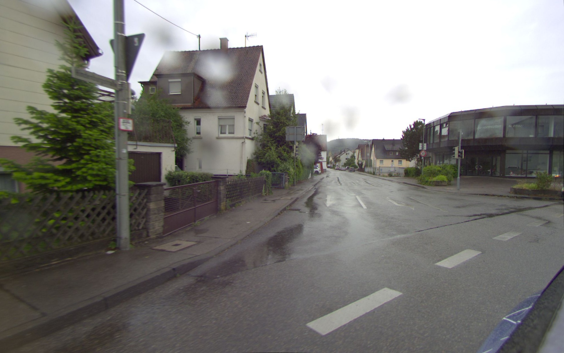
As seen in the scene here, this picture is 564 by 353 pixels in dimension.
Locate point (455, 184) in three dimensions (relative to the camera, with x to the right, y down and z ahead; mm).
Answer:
(14621, 908, 24054)

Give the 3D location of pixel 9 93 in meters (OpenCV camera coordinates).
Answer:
(-6.28, -1.80, 6.82)

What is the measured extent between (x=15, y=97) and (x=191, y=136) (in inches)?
572

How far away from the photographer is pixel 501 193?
18442 millimetres

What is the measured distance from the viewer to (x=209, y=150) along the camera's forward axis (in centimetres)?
2119

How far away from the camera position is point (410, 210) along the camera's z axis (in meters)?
10.5

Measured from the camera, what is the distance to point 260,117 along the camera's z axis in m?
24.3

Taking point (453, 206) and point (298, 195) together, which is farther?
point (298, 195)

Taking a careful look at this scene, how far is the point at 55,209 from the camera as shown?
4119 mm

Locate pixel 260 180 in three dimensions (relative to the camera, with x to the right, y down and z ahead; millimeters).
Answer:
(-824, 319, 13885)

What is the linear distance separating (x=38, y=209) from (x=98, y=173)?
129cm

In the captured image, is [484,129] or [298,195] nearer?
[298,195]

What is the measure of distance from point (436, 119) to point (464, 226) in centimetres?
3569

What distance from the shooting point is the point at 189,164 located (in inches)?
848

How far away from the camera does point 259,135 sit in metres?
24.4

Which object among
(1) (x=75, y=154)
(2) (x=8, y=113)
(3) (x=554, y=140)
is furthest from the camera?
(3) (x=554, y=140)

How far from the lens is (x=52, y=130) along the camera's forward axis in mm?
5204

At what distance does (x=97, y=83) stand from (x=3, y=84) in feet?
13.8

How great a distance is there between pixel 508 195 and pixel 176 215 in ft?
65.7

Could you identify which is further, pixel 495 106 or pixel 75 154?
pixel 495 106

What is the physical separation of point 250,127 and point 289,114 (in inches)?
163

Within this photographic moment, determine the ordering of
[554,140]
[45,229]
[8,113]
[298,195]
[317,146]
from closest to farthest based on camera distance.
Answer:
[45,229]
[8,113]
[298,195]
[554,140]
[317,146]

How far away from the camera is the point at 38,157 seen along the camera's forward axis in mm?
5890
